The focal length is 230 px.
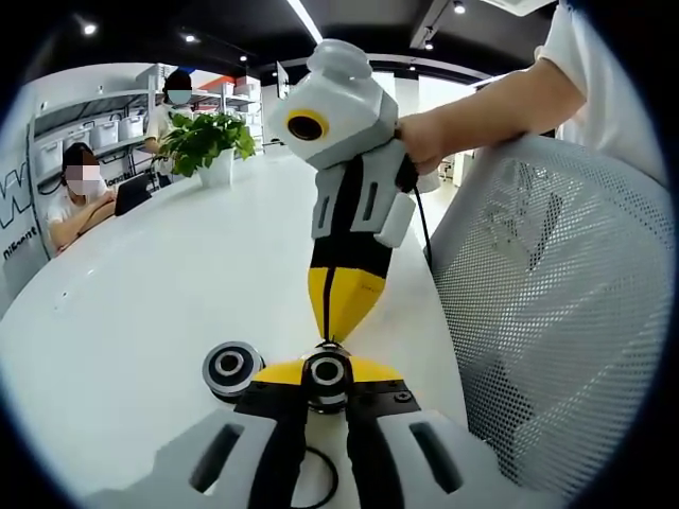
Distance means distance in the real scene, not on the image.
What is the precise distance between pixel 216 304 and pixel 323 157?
165 mm

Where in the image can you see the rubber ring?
(326,404)

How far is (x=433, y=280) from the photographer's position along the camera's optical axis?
219 mm

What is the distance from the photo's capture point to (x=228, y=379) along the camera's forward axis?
0.365ft

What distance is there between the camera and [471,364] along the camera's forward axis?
0.457 feet

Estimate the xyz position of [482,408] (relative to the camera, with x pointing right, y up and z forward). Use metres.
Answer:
(0.106, -0.109, 0.108)

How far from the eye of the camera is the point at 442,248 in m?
0.245

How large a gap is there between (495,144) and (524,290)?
0.561 feet

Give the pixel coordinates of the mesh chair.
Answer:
(542, 317)

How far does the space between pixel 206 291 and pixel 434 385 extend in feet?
0.750

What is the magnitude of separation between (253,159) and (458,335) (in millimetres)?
1643

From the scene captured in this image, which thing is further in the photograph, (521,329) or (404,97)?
(404,97)

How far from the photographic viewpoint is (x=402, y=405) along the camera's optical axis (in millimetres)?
67

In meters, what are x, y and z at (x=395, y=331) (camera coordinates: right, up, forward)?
(0.048, -0.058, 0.167)

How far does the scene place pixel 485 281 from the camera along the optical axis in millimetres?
167

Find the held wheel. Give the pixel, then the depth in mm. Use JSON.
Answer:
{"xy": [326, 379], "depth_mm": 114}

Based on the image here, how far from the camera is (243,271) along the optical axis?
24.1 centimetres

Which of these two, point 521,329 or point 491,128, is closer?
point 521,329

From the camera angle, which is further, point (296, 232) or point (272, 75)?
point (272, 75)

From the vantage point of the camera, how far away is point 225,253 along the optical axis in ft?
0.910
